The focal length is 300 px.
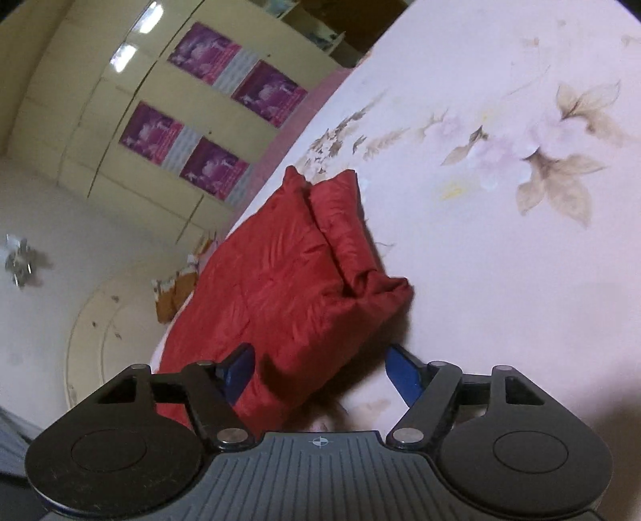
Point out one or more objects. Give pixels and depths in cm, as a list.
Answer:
- sheet (501, 261): 12.8 cm

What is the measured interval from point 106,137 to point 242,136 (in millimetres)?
1070

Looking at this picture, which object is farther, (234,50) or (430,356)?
(234,50)

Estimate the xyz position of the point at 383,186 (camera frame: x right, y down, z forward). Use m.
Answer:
(0.048, -0.071, 0.232)

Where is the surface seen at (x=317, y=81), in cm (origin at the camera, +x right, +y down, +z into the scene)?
(-4.2, -141.8, 187.9)

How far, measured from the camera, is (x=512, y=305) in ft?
0.38

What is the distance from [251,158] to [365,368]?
221.0cm

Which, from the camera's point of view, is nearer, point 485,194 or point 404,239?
point 485,194

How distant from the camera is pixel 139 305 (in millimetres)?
1580

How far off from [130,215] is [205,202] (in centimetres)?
64.8

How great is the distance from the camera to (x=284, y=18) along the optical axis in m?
1.72

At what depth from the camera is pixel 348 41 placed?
1.99 m

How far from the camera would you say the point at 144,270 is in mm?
1814

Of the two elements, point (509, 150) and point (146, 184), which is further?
point (146, 184)

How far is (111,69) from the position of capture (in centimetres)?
132.6

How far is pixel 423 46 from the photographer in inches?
11.16

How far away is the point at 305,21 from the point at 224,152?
1316 millimetres

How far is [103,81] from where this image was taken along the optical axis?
135.3 cm
